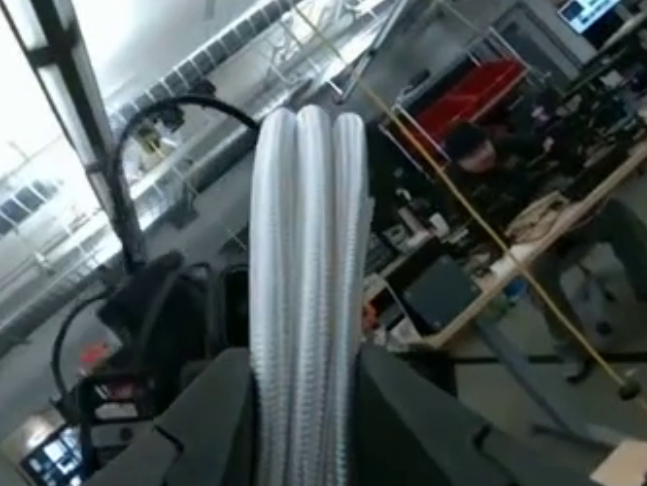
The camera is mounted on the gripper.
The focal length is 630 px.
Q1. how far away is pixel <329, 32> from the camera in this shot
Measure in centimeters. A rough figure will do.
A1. Approximately 480 cm.

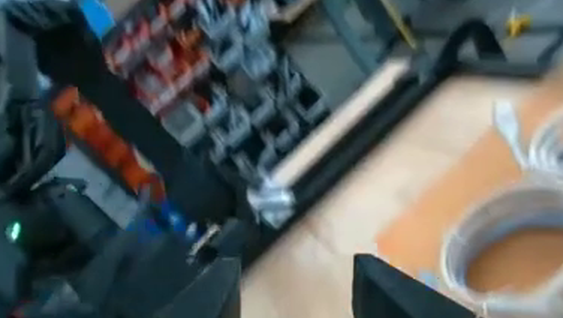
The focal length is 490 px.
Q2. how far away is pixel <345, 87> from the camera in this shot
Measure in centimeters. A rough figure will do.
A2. Approximately 353 cm.

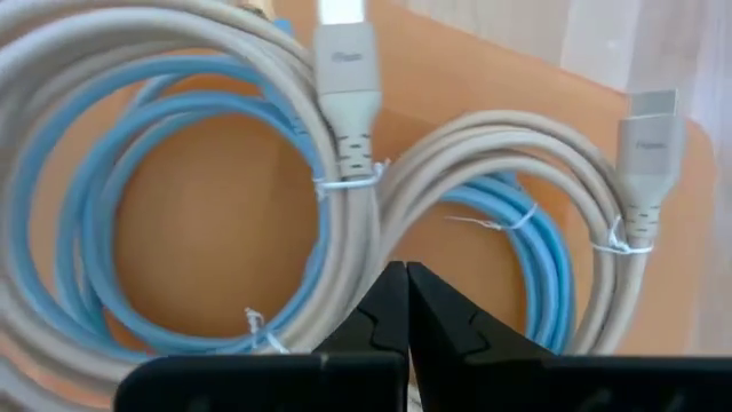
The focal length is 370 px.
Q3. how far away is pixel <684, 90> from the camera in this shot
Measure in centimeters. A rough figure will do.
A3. Approximately 23 cm.

